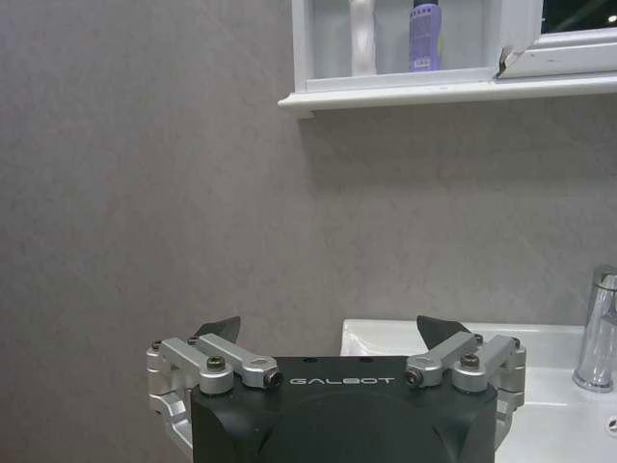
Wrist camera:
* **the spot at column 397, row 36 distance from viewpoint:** 60.5 cm
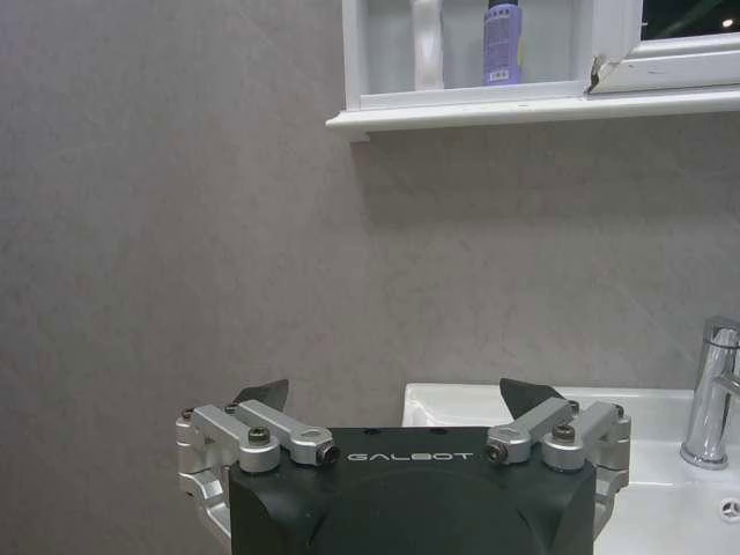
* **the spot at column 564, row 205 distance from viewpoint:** 61.8 cm
